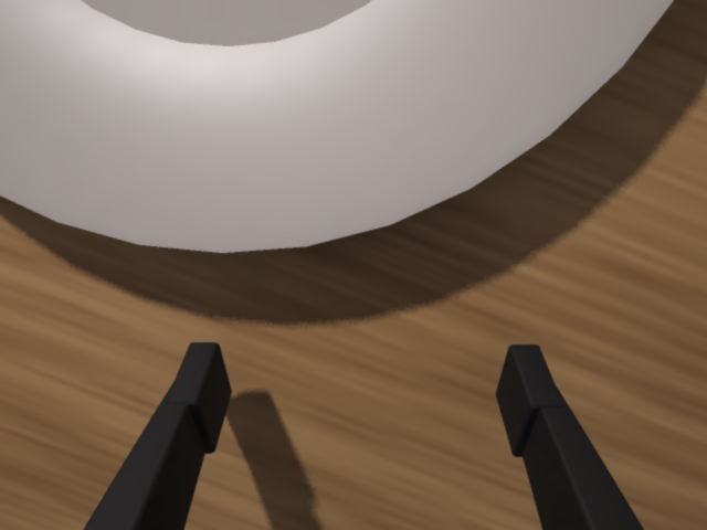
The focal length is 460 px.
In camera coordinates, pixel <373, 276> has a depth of 125 millimeters.
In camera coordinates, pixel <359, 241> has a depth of 124 millimeters.
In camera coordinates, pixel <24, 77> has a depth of 110 millimeters.
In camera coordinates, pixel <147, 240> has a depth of 110 millimeters.
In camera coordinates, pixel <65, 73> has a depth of 110 millimeters.
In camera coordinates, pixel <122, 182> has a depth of 110 millimeters.
